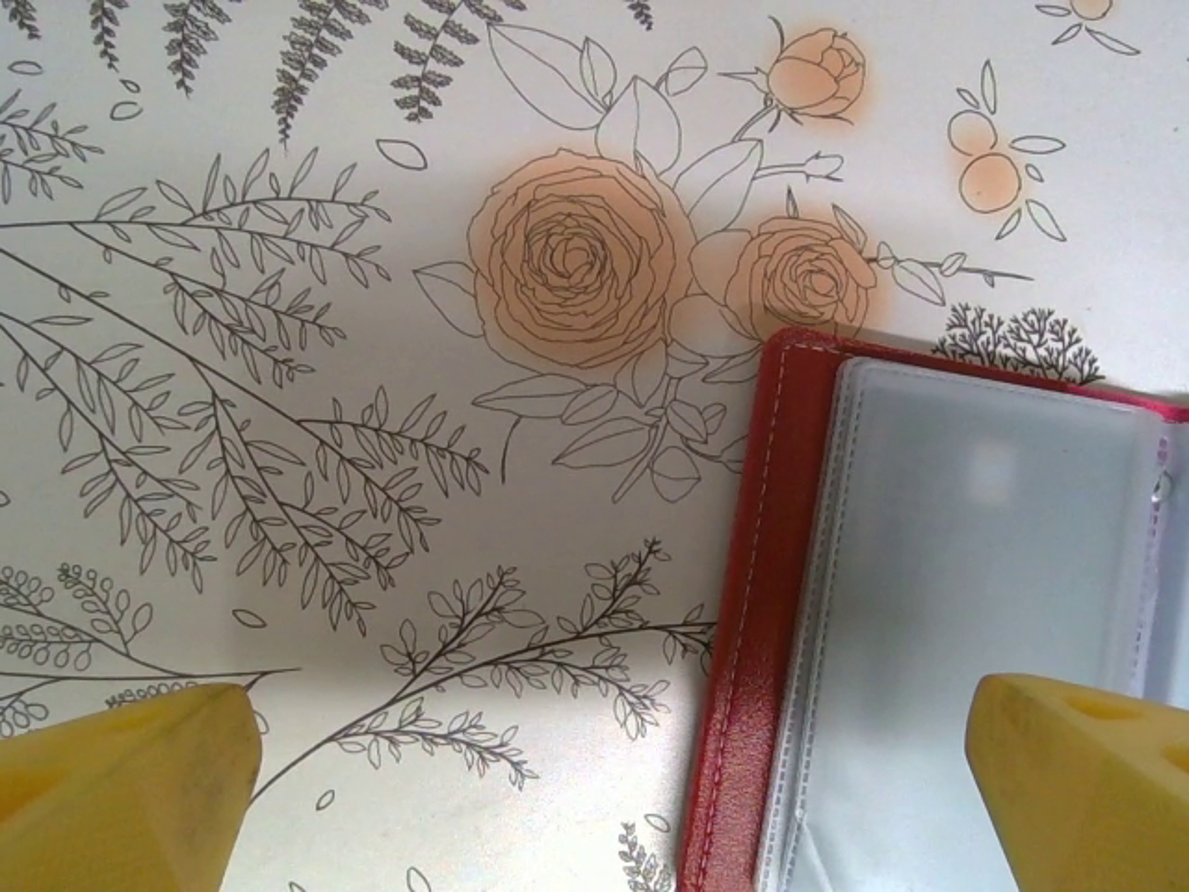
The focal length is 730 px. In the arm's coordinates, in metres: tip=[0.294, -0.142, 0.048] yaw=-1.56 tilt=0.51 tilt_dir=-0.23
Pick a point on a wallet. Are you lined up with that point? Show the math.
Wallet: at (952, 521)
Going straight down, the gripper lands at: (587, 649)
Error right in the image ≈ 0.066 m
Error up in the image ≈ 0.021 m
Image right, in the arm's axes = (cos(yaw), sin(yaw)) = (cos(-1.56), sin(-1.56)) = (0.011, -1.000)
Image up, in the arm's axes = (-sin(yaw), cos(yaw)) = (1.000, 0.011)
Move = error right * image right + error up * image up = 0.066 * (0.011, -1.000) + 0.021 * (1.000, 0.011) = (0.022, -0.066) m
Target = tip + move = (0.294, -0.142) + (0.022, -0.066) = (0.316, -0.208) m
Distance to move = sqrt(0.022^2 + (-0.066)^2) = 0.070 m
Lined up (within 0.02 m)? 0.070 >= 0.02, so no
